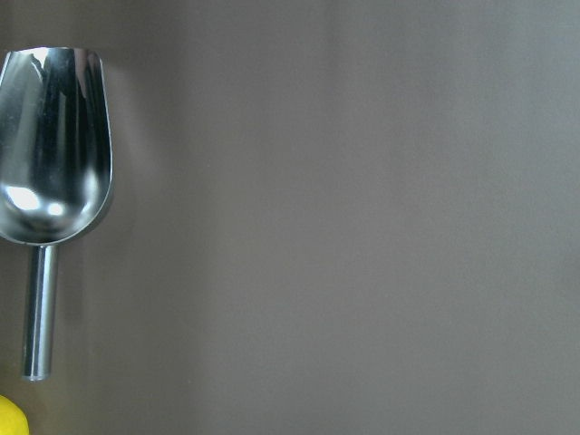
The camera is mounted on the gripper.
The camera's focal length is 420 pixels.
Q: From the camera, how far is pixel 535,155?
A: 13.1 inches
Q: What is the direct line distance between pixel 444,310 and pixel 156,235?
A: 9.6 inches
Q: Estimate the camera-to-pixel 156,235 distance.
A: 13.3 inches
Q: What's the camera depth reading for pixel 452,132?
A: 13.0 inches
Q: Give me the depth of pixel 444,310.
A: 13.7 inches
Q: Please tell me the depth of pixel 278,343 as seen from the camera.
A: 13.8 inches
